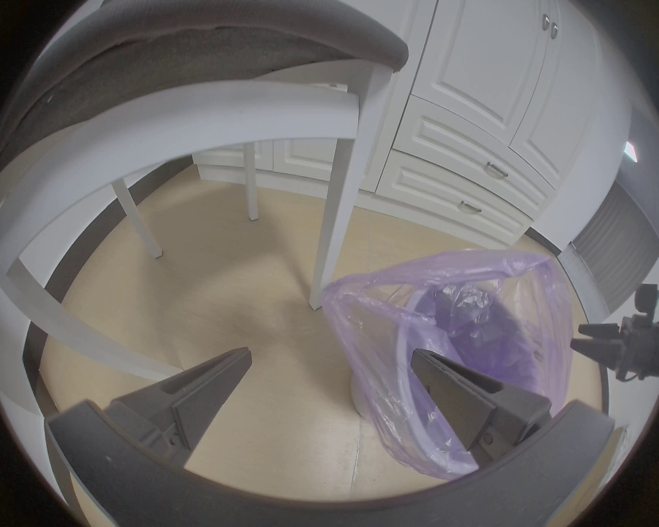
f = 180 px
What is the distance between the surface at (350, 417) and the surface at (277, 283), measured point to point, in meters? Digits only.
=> 0.33
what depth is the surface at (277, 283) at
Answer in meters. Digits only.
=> 0.43
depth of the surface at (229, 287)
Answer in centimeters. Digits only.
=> 39
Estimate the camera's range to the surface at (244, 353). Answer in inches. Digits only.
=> 3
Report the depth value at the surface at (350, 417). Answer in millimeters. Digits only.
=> 267
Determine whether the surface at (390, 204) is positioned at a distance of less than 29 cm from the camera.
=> no
